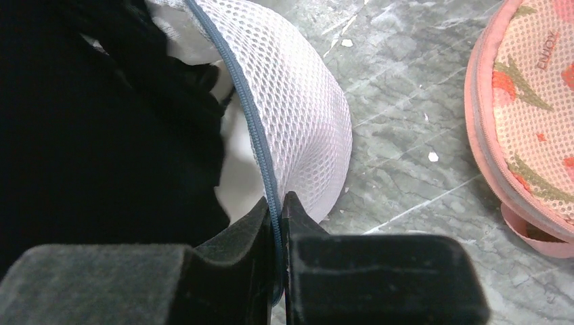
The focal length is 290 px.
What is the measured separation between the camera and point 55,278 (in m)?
0.032

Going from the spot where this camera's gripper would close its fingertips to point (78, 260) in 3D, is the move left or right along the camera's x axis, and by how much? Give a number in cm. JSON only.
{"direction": "left", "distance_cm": 1.9}

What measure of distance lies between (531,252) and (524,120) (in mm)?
95

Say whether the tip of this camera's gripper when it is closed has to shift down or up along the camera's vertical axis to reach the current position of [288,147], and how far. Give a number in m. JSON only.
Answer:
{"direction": "up", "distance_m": 0.025}

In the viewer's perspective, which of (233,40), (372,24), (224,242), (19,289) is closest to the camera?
(19,289)

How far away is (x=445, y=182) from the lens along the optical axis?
214 millimetres

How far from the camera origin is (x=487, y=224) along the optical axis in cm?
20.6

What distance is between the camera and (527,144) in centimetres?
16.9

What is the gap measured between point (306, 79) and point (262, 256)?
0.109 metres

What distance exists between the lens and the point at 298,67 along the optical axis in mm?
156

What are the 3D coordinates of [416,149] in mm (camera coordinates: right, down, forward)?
(93, -9, 220)

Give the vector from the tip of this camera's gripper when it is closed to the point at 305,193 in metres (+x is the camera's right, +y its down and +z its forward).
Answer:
(0.014, 0.001, 0.023)

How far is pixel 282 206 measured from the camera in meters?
0.123

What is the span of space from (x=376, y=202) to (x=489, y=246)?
83 mm

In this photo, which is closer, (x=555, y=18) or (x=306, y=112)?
(x=306, y=112)

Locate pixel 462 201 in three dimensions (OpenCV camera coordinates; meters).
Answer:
(0.123, 0.029, 0.210)

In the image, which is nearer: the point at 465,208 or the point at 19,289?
the point at 19,289

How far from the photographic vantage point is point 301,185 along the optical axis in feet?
0.543

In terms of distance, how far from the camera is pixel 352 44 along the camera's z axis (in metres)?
0.235

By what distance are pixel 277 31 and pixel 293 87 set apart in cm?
3.6

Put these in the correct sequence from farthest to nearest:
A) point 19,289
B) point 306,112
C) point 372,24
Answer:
point 372,24
point 306,112
point 19,289

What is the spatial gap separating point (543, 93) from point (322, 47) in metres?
0.152

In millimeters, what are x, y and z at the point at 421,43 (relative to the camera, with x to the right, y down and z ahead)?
(98, -89, 221)

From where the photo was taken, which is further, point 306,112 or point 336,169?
point 336,169

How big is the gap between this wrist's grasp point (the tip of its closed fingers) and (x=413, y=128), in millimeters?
129

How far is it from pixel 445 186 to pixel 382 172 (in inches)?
1.79

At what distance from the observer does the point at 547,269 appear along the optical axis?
0.195m
